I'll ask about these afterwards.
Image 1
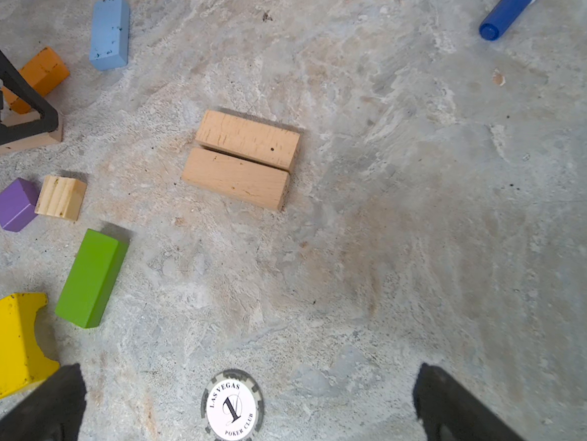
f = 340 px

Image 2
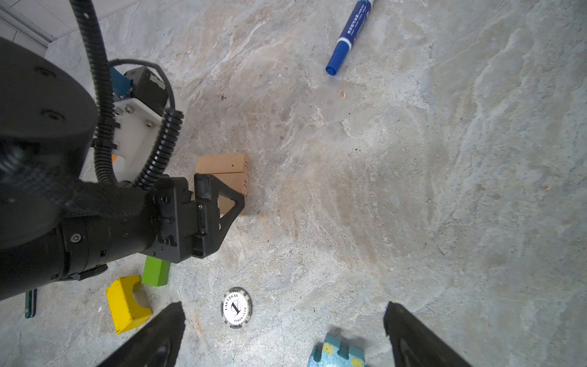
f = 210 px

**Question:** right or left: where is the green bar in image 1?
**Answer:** left

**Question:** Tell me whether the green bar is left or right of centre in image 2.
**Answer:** left

